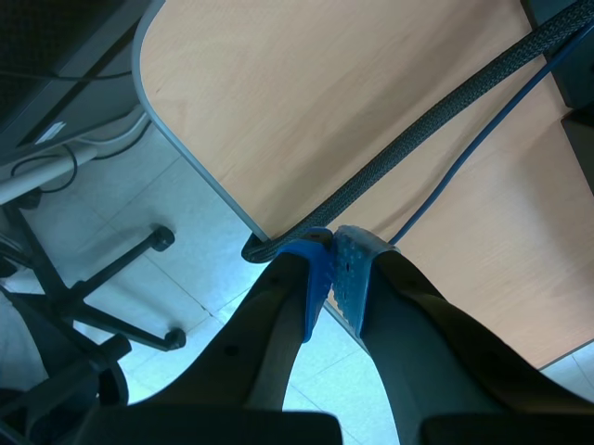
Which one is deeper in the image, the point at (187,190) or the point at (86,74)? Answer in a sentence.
It would be the point at (187,190).

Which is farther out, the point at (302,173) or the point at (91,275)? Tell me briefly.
Looks like the point at (91,275).

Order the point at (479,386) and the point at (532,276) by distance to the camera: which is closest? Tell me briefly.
The point at (479,386), it seems.

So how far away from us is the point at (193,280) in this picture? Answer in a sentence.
I'd estimate 115.6 centimeters.

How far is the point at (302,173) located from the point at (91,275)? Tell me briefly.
111.1 centimeters or so.

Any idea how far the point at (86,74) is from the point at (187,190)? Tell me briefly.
Just about 56.6 centimeters.

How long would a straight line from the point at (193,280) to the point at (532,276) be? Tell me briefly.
Around 100.5 centimeters.

